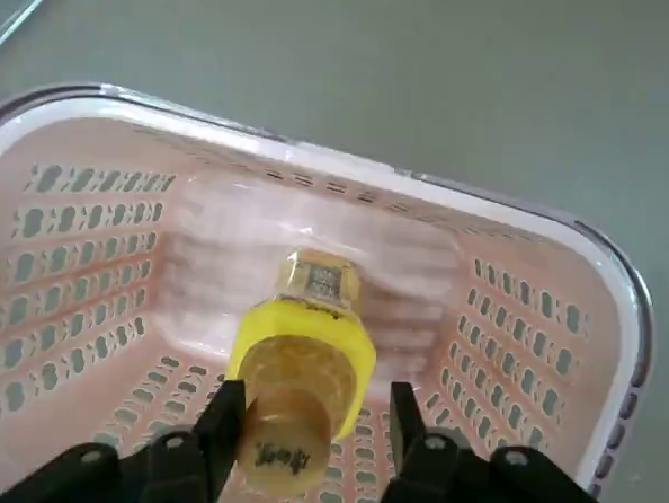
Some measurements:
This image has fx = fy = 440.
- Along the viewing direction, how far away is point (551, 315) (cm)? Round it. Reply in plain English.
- The camera sees point (551, 315) at a depth of 22 cm.
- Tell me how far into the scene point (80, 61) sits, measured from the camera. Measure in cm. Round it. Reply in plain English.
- The distance between the camera and point (80, 61) comes out to 33 cm.
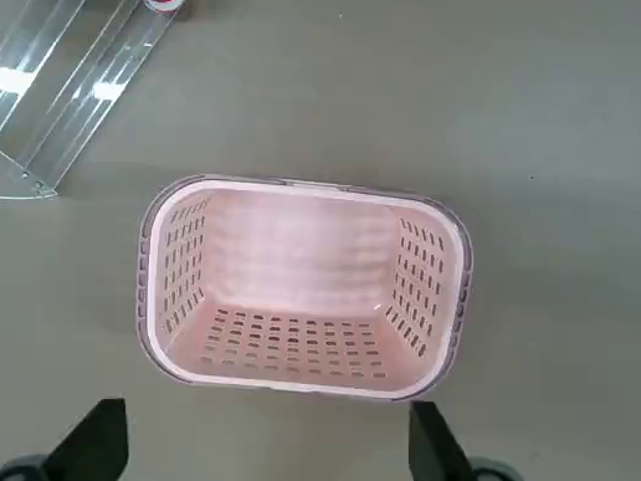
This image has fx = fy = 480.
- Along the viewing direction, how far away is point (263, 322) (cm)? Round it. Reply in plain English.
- The camera sees point (263, 322) at a depth of 58 cm.
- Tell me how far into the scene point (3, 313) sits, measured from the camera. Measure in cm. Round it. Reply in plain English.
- The distance between the camera and point (3, 313) comes out to 60 cm.
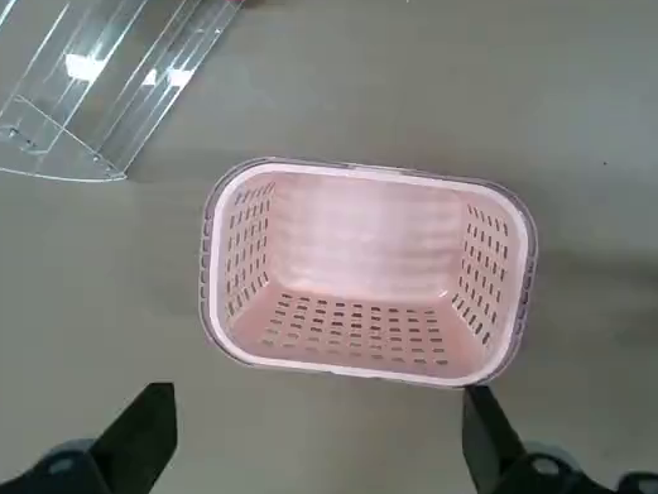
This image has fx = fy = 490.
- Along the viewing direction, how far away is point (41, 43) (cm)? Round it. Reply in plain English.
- The camera sees point (41, 43) at a depth of 58 cm.
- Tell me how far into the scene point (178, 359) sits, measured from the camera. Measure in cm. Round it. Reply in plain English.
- The distance between the camera and point (178, 359) comes out to 67 cm.
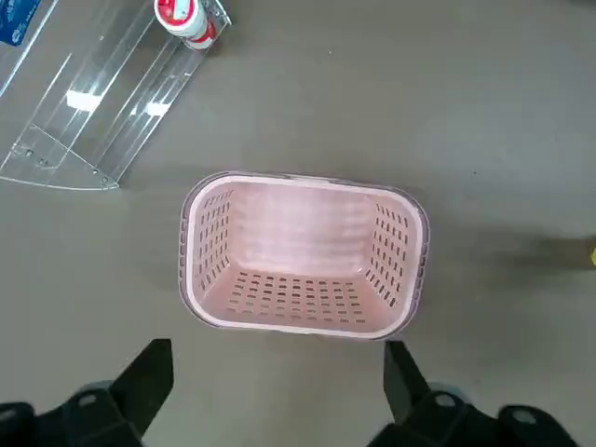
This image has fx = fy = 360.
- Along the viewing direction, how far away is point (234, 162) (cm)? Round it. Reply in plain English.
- The camera sees point (234, 162) at a depth of 59 cm.
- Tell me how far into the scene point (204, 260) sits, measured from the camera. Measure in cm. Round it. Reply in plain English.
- The distance between the camera and point (204, 260) comes out to 49 cm.
